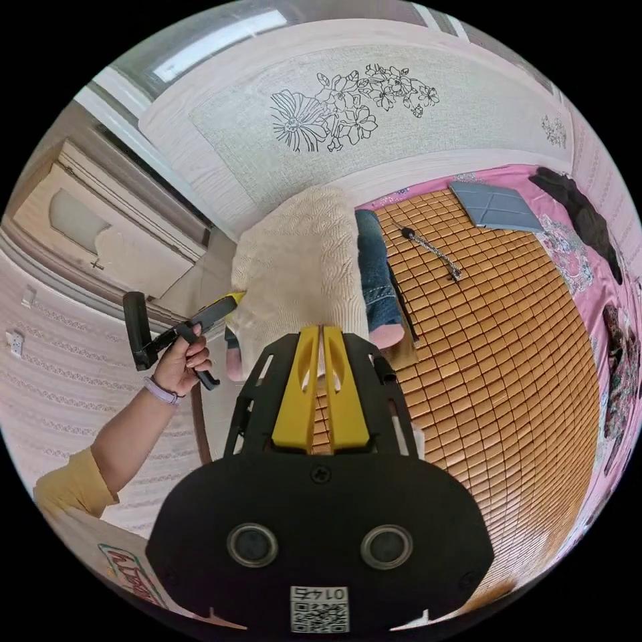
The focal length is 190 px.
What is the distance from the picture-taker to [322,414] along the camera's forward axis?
14.32 inches
